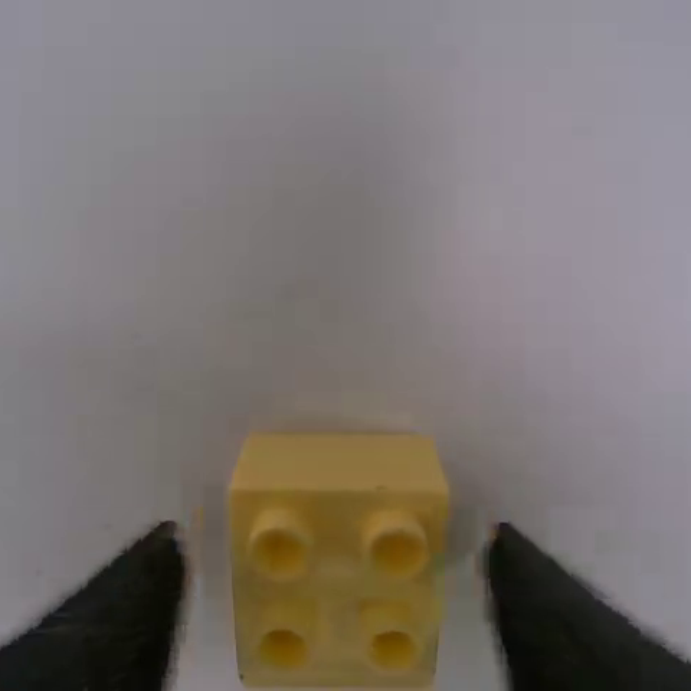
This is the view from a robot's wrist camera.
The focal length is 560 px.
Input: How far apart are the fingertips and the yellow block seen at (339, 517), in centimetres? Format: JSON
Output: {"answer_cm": 2.0}
